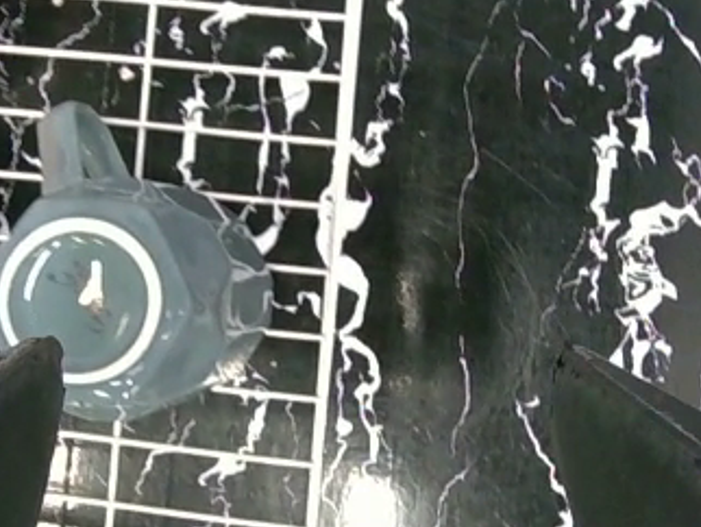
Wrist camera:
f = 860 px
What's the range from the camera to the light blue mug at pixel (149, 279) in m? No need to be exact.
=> In this image, the depth of the light blue mug at pixel (149, 279) is roughly 0.24 m.
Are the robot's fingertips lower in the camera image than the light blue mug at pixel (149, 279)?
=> Yes.
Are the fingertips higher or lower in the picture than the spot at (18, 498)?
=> The fingertips are higher in the picture.
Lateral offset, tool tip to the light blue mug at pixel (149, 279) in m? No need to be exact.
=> The lateral move that lines the hand up with the light blue mug at pixel (149, 279) is 0.04 m to the left.
